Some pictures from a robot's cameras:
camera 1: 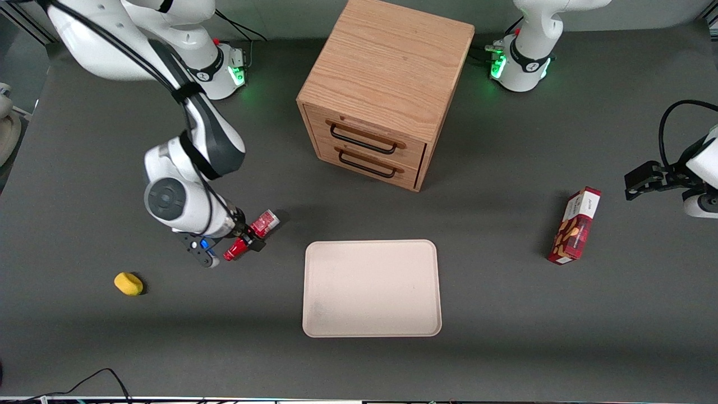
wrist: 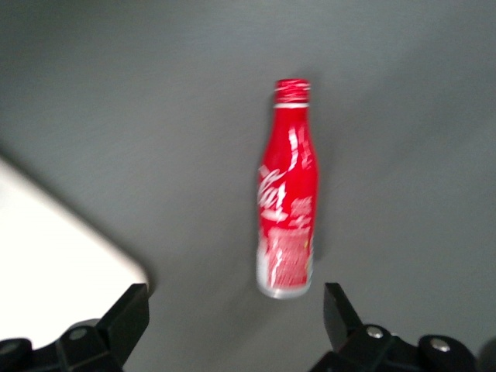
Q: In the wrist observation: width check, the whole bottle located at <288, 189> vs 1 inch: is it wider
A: yes
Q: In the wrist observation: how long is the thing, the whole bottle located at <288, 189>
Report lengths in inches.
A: 7.1 inches
